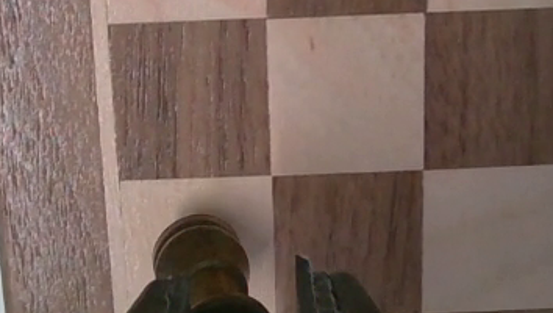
depth of the surface at [58, 72]
a) 10.2 inches
b) 4.9 inches
=> b
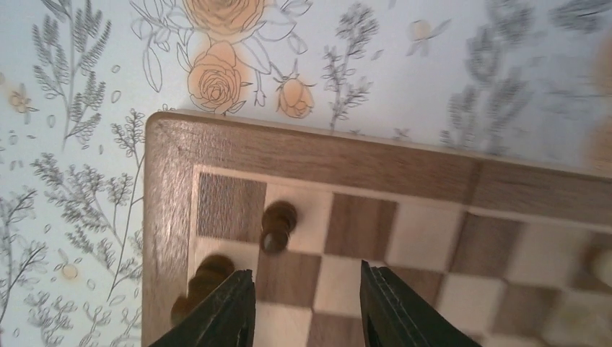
depth of the surface at [491, 201]
a) 11.6 inches
b) 5.3 inches
=> b
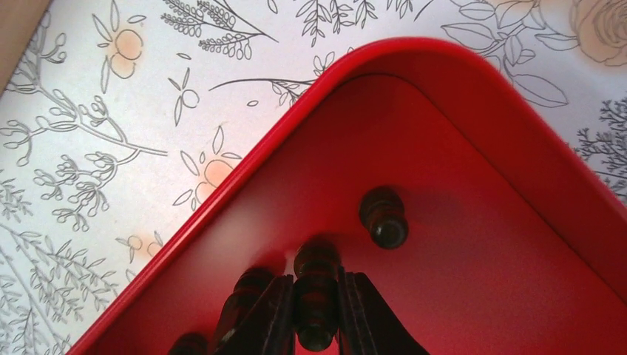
depth of the surface at [588, 326]
a) 1.4 inches
b) 4.6 inches
c) 2.5 inches
d) 8.6 inches
=> b
